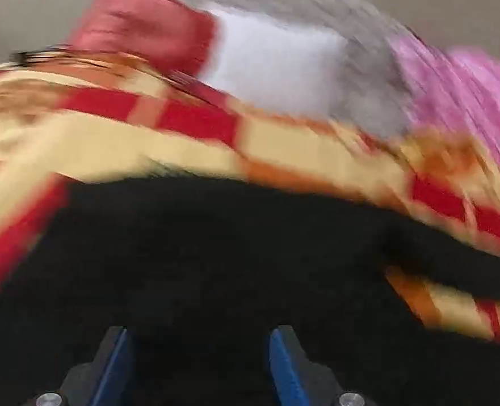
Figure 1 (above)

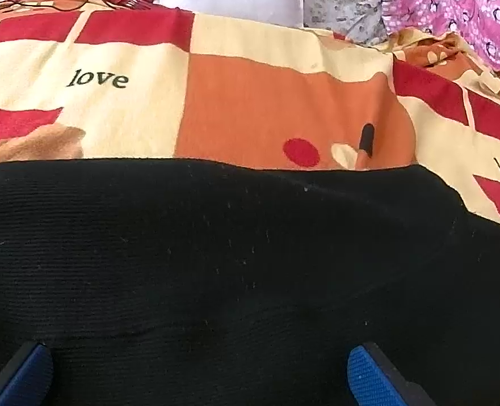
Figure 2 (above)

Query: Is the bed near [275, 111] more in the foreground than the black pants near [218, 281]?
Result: No
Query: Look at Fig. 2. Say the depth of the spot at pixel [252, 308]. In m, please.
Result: 0.120 meters
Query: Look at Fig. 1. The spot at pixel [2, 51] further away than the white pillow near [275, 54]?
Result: Yes
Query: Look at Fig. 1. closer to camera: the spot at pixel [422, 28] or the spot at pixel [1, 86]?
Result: The spot at pixel [1, 86]
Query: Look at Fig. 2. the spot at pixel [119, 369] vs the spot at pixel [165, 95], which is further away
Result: The spot at pixel [165, 95]
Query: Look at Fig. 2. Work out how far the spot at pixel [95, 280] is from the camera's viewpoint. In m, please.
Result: 0.112 meters
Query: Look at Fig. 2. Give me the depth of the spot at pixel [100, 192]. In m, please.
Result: 0.130 meters
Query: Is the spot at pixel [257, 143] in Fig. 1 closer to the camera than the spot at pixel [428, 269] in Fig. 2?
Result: No
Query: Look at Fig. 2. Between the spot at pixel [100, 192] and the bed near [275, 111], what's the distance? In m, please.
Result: 0.180 meters
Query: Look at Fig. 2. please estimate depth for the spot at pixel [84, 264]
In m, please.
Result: 0.114 meters
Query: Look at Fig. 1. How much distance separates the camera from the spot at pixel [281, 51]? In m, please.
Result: 0.888 meters
